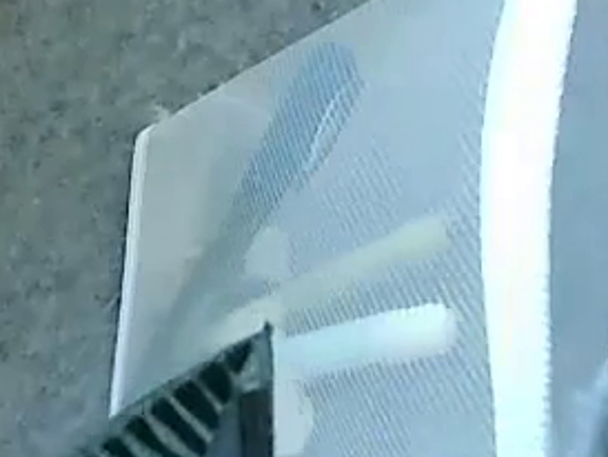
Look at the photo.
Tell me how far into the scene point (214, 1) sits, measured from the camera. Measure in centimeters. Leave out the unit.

32.4

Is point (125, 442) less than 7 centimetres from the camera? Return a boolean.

False

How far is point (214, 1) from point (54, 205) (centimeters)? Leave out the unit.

8.4

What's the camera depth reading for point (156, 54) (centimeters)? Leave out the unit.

32.5

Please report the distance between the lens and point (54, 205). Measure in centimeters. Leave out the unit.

32.2

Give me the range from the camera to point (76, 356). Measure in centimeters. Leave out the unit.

30.6

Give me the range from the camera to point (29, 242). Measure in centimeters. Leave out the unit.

32.1

